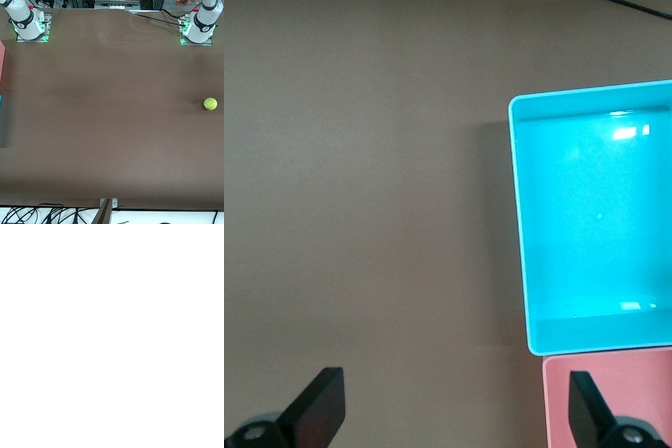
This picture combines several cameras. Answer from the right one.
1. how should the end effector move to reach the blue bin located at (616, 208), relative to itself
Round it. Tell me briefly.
The move is 8 inches to the right, 2 inches up and 16 inches forward.
